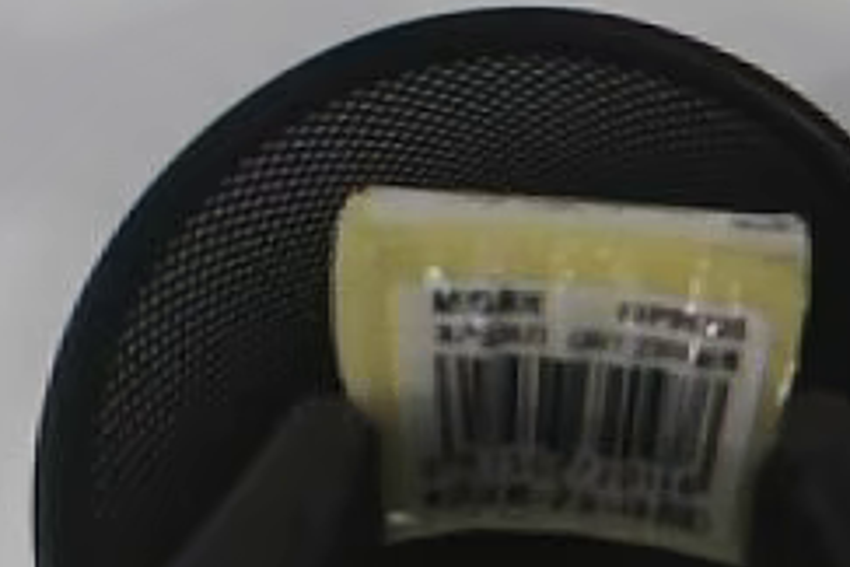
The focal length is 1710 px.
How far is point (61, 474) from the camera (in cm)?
14.9
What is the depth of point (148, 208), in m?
0.154
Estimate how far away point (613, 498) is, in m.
0.113
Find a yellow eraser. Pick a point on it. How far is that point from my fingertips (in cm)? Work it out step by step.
Where the fingertips would meet: at (557, 447), depth ≈ 12.1 cm
Yellow eraser: at (568, 344), depth ≈ 11.1 cm
Ahead = object depth - fingertip depth = 11.1 - 12.1 = -1.0 cm
Right of the fingertips ≈ 0.1 cm
Down from the fingertips ≈ -0.9 cm
Straight-line distance = √(ahead² + right² + down²) = √((-1.0)² + 0.1² + (-0.9)²) = 1.3 cm
